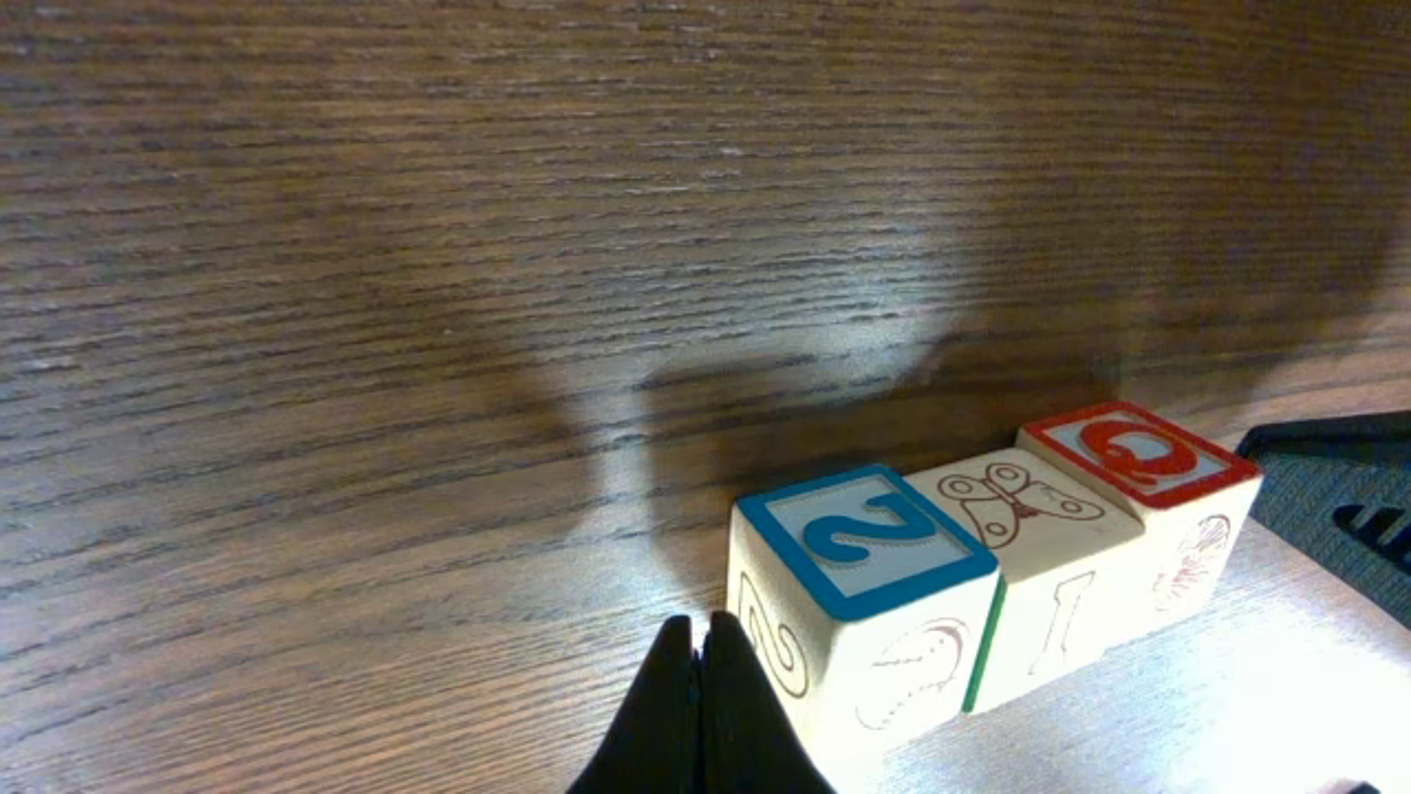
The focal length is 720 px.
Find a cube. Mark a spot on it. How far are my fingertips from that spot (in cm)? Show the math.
Where the fingertips would meet: pixel (700, 652), depth: about 9.5 cm
Cube: pixel (860, 592), depth: about 9.8 cm
Forward = object depth - fingertip depth = 9.8 - 9.5 = 0.3 cm
Right of the fingertips: about 2.2 cm
Down from the fingertips: about -0.7 cm
Straight-line distance = sqrt(forward^2 + right^2 + down^2) = sqrt(0.3^2 + 2.2^2 + (-0.7)^2) = 2.3 cm
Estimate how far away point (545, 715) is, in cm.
11.9
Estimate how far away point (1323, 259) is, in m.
0.160
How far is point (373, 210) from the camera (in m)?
0.077
